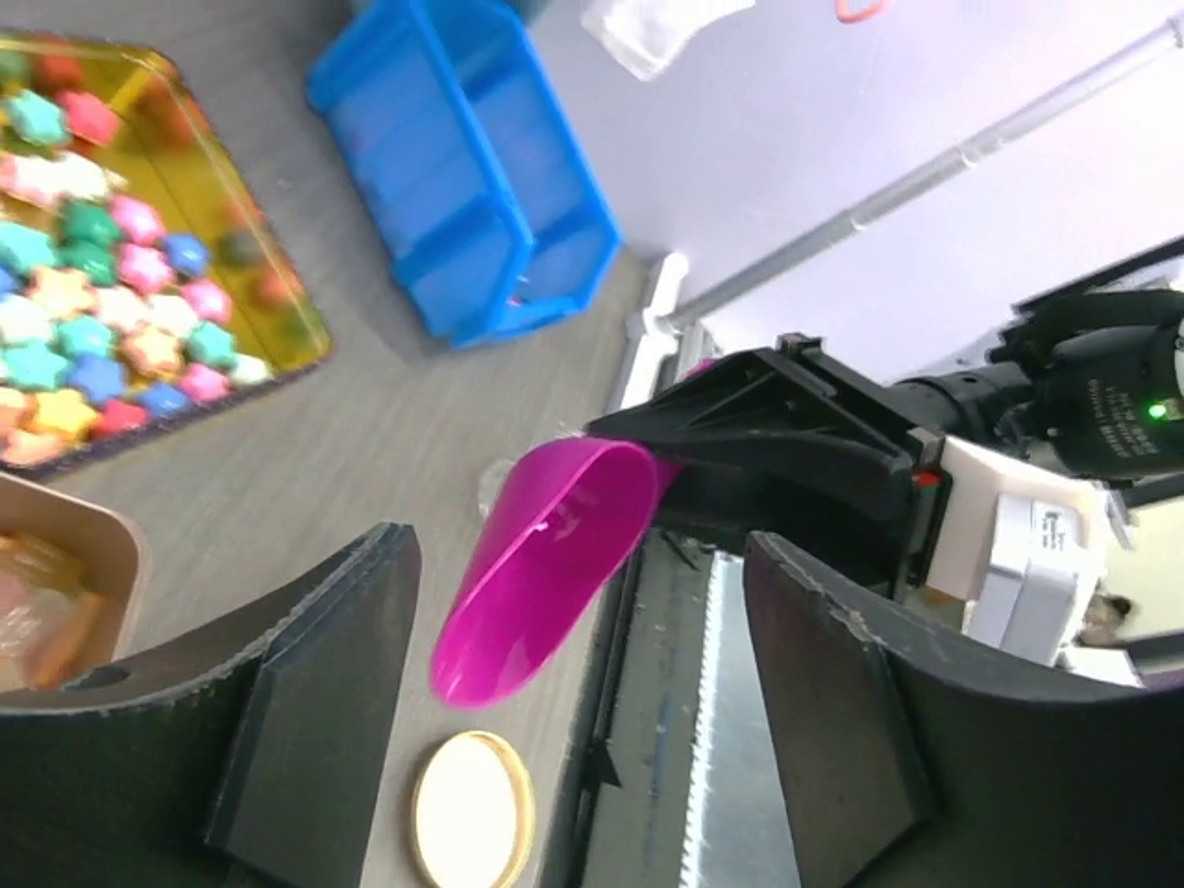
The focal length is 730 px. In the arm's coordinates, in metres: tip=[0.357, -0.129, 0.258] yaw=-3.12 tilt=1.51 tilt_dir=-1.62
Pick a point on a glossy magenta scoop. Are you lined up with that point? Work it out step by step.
Glossy magenta scoop: at (541, 583)
Going straight down, the gripper lands at: (96, 728)
Offset right in the picture ≈ 0.073 m
Offset up in the picture ≈ 0.037 m
Picture right, in the arm's axes = (cos(yaw), sin(yaw)) = (cos(-3.12), sin(-3.12)) = (-1.000, -0.022)
Picture up, in the arm's axes = (-sin(yaw), cos(yaw)) = (0.022, -1.000)
Move = offset right × picture right + offset up × picture up = 0.073 × (-1.000, -0.022) + 0.037 × (0.022, -1.000) = (-0.072, -0.039) m
Target = tip + move = (0.357, -0.129) + (-0.072, -0.039) = (0.285, -0.168) m
Length of the move = √((-0.072)² + (-0.039)²) = 0.082 m
Lined up (within 0.02 m)? 0.082 ≥ 0.02, so no
